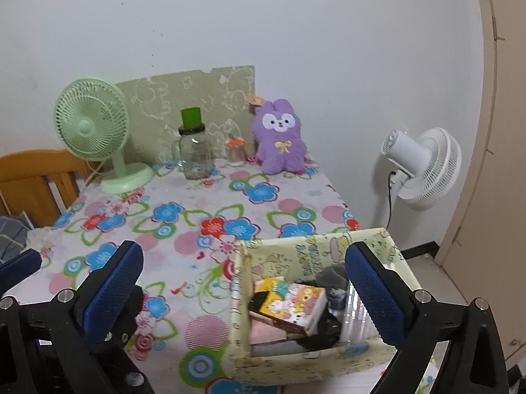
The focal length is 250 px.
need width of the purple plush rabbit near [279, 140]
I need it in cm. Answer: about 12.7 cm
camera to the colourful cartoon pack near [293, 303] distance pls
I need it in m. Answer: about 0.222 m
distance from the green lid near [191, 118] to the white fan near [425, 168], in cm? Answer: about 70.7 cm
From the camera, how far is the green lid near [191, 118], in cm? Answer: about 60.1 cm
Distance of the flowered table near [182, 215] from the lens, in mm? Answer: about 510 mm
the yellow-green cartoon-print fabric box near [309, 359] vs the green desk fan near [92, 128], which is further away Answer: the green desk fan
